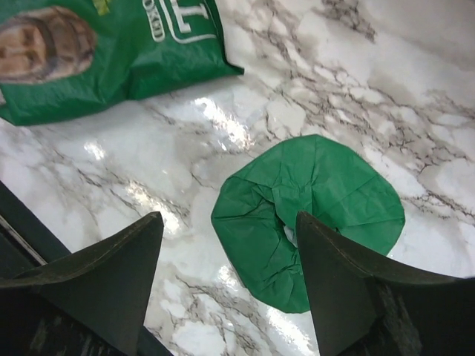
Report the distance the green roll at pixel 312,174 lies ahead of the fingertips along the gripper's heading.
Roughly 4.0 centimeters.

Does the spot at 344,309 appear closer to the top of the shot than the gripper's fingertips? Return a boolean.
False.

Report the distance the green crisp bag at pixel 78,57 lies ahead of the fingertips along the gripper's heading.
Roughly 16.7 centimeters.

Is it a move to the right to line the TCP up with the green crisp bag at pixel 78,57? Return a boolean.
False

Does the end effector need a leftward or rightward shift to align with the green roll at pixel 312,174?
Right.

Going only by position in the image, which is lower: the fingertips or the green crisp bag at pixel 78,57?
The fingertips.

